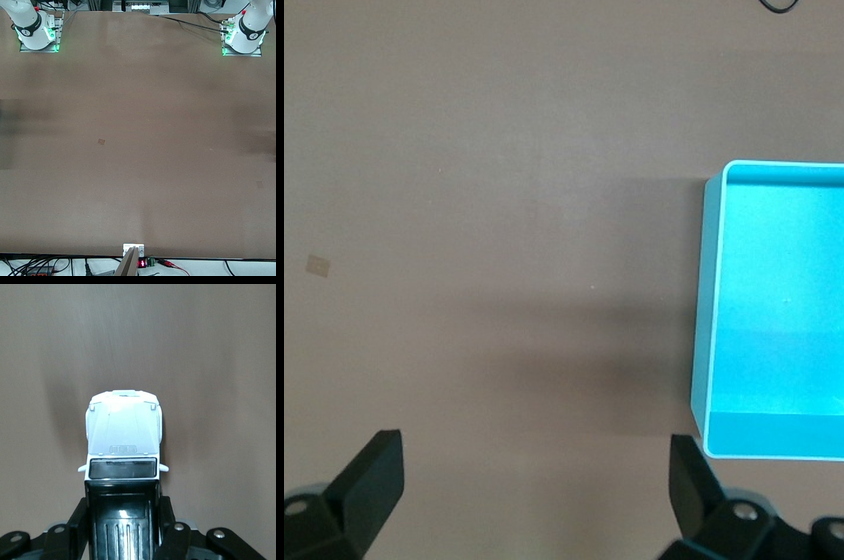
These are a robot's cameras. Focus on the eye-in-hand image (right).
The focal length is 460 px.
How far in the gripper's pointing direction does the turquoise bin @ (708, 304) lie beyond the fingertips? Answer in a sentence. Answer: Ignoring sideways offset, the turquoise bin @ (708, 304) is ahead of the fingertips along the tool axis by 35.3 cm.
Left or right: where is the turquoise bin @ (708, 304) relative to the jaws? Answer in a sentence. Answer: To center on the turquoise bin @ (708, 304), the arm must translate right.
